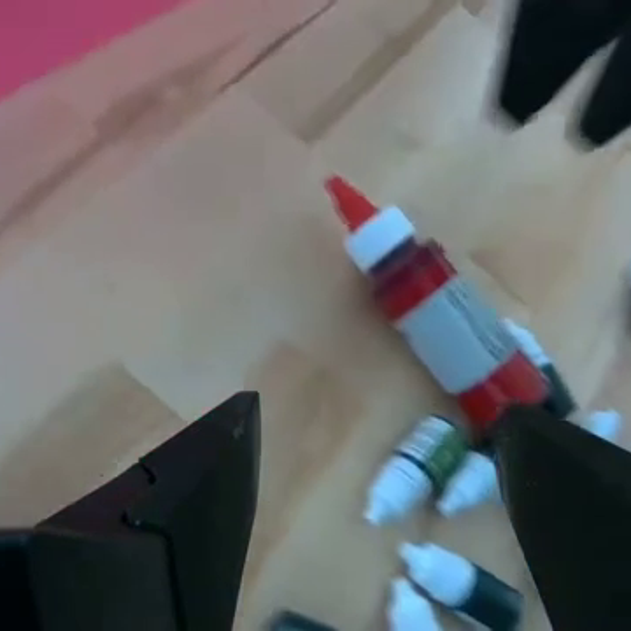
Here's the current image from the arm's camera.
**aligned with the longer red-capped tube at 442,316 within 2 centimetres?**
No

